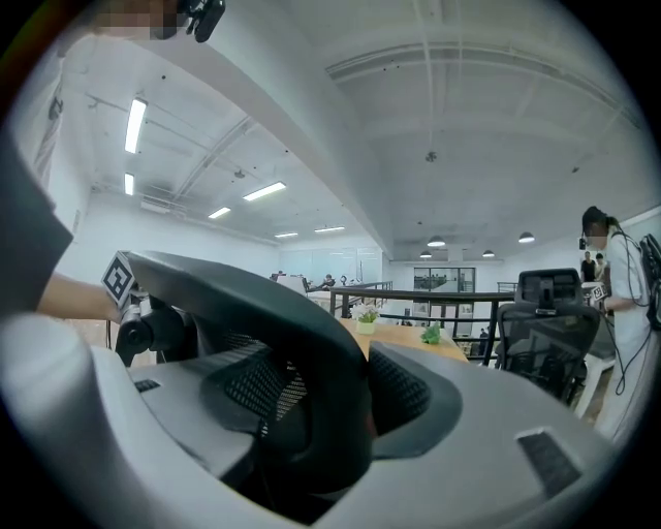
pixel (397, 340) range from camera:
0.9 meters.
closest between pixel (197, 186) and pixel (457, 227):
Pixel (197, 186).
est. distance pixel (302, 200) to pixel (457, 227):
5.8 meters.
